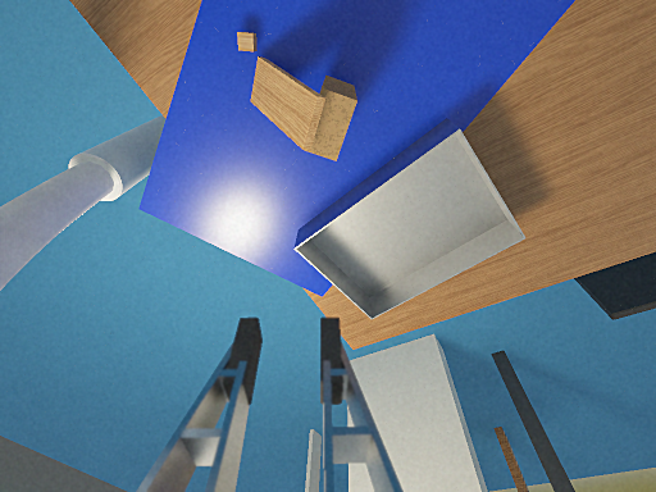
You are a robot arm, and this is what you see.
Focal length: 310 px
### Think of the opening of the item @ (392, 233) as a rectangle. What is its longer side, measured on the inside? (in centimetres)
32

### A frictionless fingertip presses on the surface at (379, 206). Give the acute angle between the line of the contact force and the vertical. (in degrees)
0

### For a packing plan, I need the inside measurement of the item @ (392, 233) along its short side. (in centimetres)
23

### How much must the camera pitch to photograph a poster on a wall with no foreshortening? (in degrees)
55

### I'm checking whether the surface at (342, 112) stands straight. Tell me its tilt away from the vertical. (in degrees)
90

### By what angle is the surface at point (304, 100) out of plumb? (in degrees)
36

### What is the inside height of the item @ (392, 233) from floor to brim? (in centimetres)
6

